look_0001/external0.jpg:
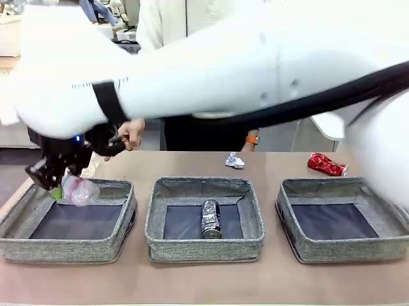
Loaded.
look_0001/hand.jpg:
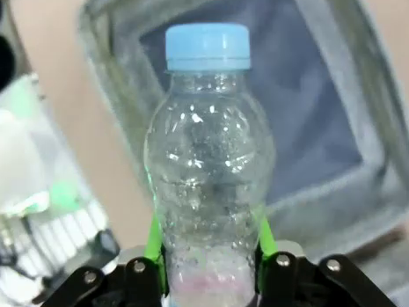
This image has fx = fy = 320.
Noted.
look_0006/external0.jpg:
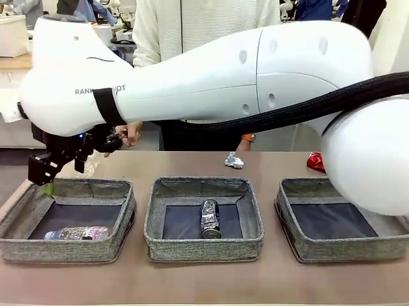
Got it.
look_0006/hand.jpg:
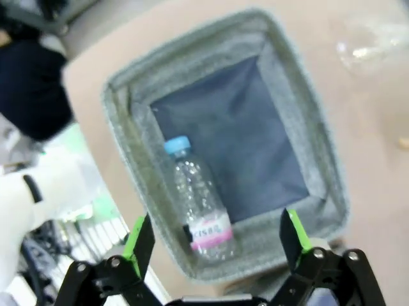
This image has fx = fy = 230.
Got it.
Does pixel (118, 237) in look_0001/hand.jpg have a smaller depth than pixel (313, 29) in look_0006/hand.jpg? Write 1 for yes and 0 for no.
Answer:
0
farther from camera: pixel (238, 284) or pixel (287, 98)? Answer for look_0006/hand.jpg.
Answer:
pixel (238, 284)
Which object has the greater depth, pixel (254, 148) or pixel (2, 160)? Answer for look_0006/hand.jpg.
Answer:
pixel (2, 160)
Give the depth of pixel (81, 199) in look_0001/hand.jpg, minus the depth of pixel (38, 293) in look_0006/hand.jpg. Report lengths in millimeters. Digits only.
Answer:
216
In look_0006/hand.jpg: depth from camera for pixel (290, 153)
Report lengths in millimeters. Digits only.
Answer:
302
